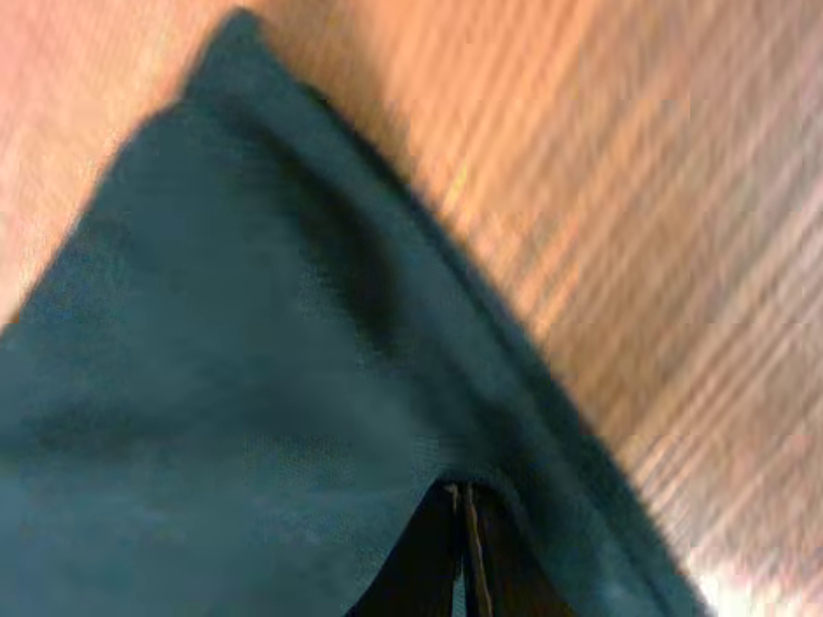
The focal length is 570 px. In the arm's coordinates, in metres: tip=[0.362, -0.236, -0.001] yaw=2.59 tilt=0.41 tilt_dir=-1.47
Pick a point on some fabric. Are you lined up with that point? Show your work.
Fabric: at (172, 390)
Spot straight below the gripper: (473, 486)
Gap right in the picture ≈ -0.068 m
Gap up in the picture ≈ 0.012 m
Picture right, in the arm's axes = (cos(yaw), sin(yaw)) = (cos(2.59), sin(2.59)) = (-0.852, 0.524)
Picture up, in the arm's axes = (-sin(yaw), cos(yaw)) = (-0.524, -0.852)
Move = gap right × picture right + gap up × picture up = -0.068 × (-0.852, 0.524) + 0.012 × (-0.524, -0.852) = (0.052, -0.046) m
New position = tip + move = (0.362, -0.236) + (0.052, -0.046) = (0.414, -0.282) m
Length of the move = √(0.052² + (-0.046)²) = 0.069 m
Lined up (within 0.02 m)? 0.069 ≥ 0.02, so no
